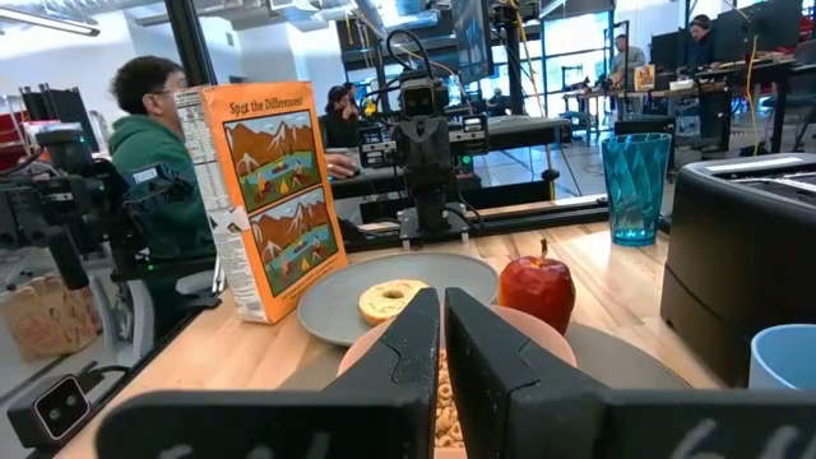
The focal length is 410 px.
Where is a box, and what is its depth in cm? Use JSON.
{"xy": [250, 126], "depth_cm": 51.8}
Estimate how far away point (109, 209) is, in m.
0.770
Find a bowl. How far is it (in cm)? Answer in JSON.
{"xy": [545, 333], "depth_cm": 33.9}
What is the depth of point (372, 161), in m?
0.609
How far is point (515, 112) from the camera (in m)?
1.596
